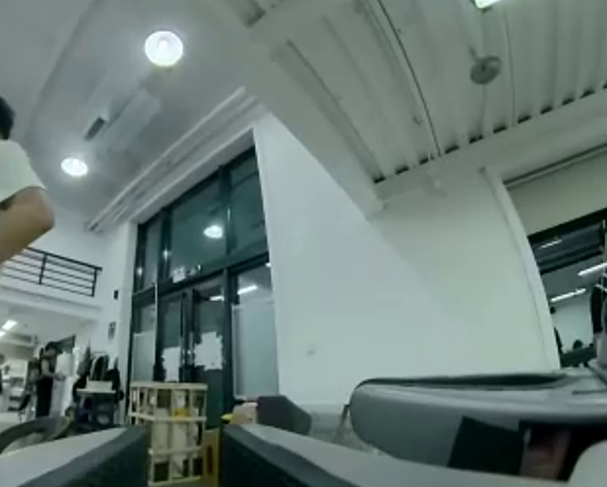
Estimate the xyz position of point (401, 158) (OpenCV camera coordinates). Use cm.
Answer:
(86.4, -73.0, 269.6)

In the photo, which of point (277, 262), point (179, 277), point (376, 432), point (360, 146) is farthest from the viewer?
point (179, 277)

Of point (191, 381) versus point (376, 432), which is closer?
point (376, 432)

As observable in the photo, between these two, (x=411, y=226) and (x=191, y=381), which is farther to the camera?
(x=191, y=381)

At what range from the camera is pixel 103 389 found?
319.2cm

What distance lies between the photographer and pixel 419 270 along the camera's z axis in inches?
104.76

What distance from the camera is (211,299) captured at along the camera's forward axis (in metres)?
4.084

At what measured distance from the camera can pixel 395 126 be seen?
2.351 m

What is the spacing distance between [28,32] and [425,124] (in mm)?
4939

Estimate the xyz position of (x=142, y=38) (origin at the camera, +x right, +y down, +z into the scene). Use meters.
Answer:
(-1.961, -3.000, 3.358)

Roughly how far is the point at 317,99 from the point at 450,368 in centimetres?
218.0

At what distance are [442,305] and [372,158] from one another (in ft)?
4.326

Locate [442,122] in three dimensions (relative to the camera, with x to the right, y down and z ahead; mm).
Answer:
(1126, -931, 2382)

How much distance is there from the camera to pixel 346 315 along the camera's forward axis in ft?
9.204

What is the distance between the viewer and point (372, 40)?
1.667m

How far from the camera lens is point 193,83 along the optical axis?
409.4cm

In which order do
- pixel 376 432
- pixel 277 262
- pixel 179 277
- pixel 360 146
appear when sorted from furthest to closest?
pixel 179 277
pixel 277 262
pixel 360 146
pixel 376 432

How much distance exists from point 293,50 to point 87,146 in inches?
184.10

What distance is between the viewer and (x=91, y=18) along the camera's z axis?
284.9cm

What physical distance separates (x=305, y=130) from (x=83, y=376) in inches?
183.79

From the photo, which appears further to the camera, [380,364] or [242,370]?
[242,370]

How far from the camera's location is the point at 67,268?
4514mm

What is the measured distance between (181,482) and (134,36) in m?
5.396
